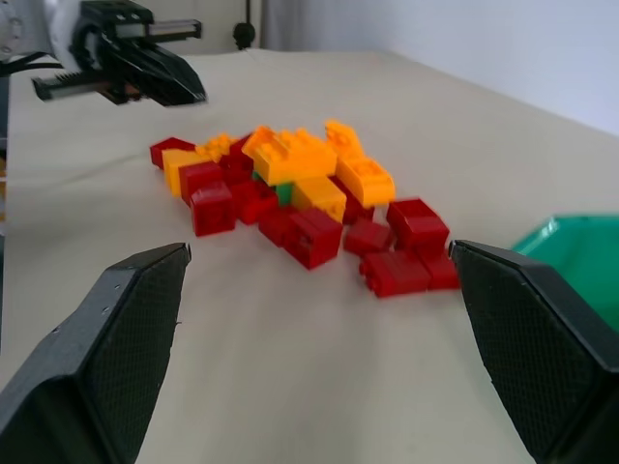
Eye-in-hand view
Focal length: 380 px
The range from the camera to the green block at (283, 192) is 31.2 cm.
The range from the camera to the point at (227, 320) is 22.8 cm.
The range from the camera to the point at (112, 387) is 6.2 cm.
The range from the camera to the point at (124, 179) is 34.1 cm.
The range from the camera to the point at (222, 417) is 18.1 cm.
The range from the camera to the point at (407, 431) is 18.4 cm.
